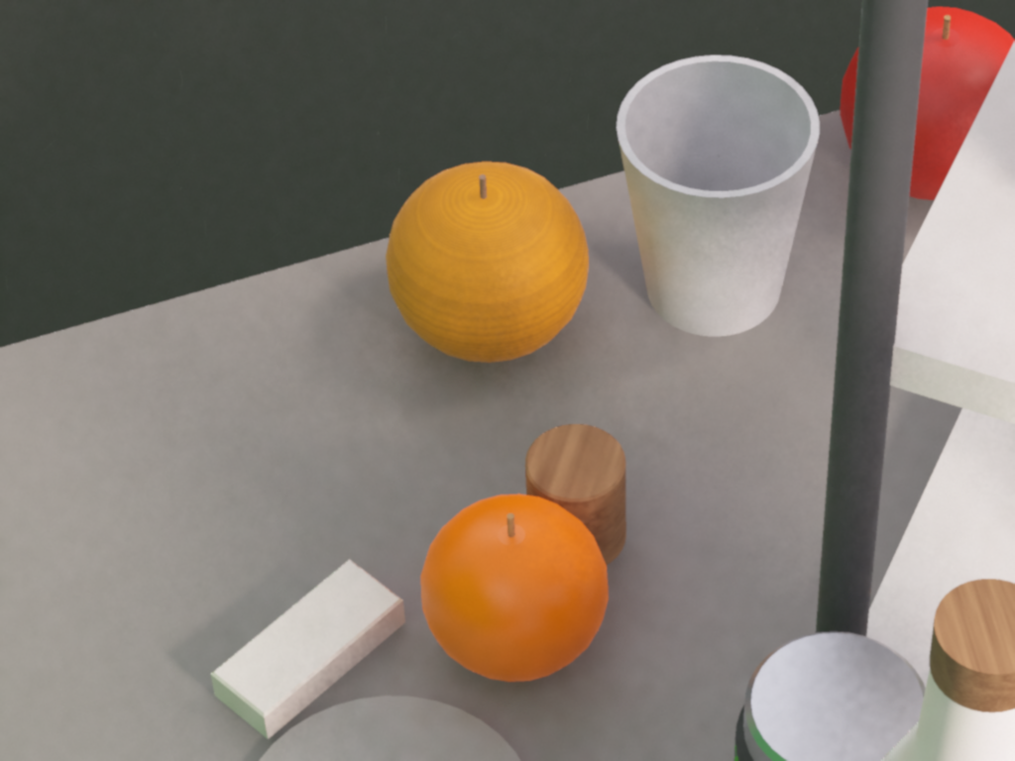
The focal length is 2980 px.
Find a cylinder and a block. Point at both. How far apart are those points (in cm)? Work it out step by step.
Cylinder: at (583, 481), depth ≈ 103.3 cm
Block: at (308, 648), depth ≈ 102.5 cm
Offset in the image plane ≈ 11.1 cm
Depth offset = 103.3 - 102.5 = 0.8 cm
Distance = sqrt(offset in the image plane^2 + depth offset^2) = sqrt(11.1^2 + 0.8^2) = 11.1 cm
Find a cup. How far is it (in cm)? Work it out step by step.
Position in the image: (716, 147)
Edges: (670, 323), (735, 57)
Size in the image = sqrt((735 - 670)^2 + (323 - 57)^2) = 274 px
Physical size ≈ 10.4 cm
Distance = focal length * physical size / size in the image = 2980 * 10.4 / 274 = 113.1 cm
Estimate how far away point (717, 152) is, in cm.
113.2
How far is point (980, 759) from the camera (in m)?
0.775
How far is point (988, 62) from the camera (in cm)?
112.8
